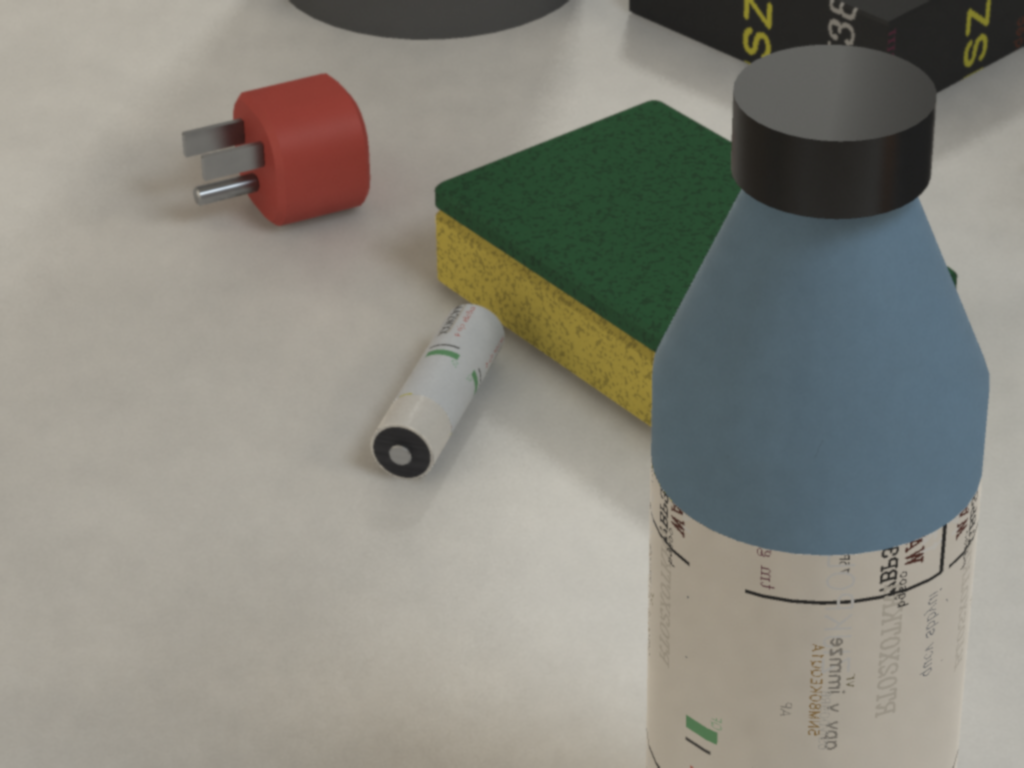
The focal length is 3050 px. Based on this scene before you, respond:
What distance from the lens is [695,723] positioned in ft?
1.623

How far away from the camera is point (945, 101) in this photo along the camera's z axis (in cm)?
78.8

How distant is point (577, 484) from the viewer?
2.128ft

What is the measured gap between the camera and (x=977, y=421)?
46.8 cm

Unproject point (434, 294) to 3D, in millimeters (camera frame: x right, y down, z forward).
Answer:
(-18, -21, 713)

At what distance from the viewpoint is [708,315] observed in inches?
18.24

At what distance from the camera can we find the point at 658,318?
653mm

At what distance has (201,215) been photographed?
0.744m

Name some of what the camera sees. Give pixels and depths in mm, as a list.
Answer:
- charger (287,151): 721 mm
- battery (437,392): 654 mm

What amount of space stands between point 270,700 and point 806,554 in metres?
0.159

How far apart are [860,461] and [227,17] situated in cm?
41.4

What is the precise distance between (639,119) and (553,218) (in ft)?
0.165

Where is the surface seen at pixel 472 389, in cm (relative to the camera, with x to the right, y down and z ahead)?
(-0.9, 0.1, 66.6)

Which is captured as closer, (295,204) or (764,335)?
(764,335)

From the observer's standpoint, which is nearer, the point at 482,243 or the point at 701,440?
the point at 701,440

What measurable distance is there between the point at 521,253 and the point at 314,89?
8.4 centimetres

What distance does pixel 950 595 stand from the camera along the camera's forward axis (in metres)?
0.482

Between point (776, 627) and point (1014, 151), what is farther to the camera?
point (1014, 151)
